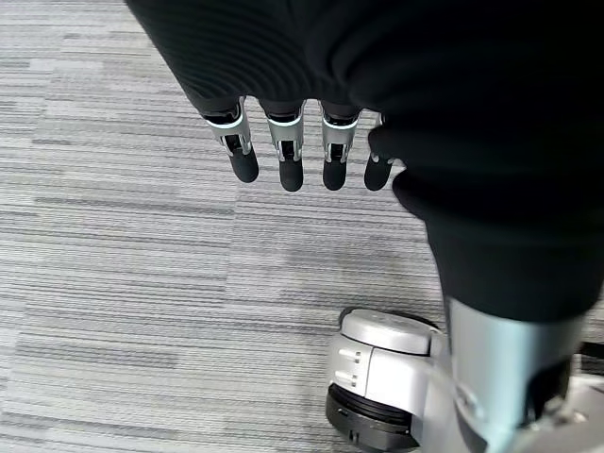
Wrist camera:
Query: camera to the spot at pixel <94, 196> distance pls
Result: 20.0 in
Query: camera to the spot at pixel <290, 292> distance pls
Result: 19.2 in
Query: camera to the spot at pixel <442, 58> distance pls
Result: 3.2 in
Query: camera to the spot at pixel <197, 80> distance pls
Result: 5.3 in
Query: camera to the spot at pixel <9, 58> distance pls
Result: 21.4 in
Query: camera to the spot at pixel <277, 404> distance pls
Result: 18.0 in
